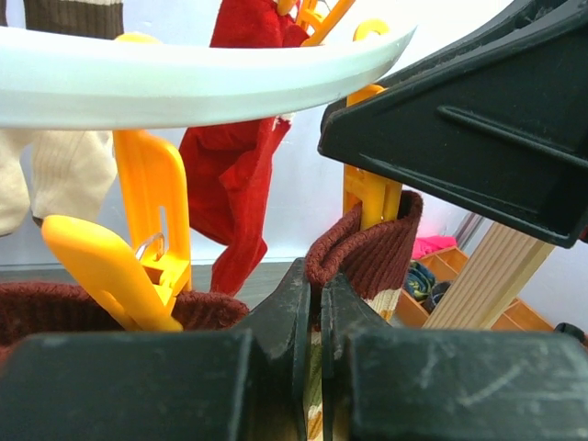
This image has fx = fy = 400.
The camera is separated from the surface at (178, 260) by 96 millimetres.
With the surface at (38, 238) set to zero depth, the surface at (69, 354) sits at -511 millimetres.
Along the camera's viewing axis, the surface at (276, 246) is 720 millimetres out.
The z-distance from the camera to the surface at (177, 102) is 78 millimetres.
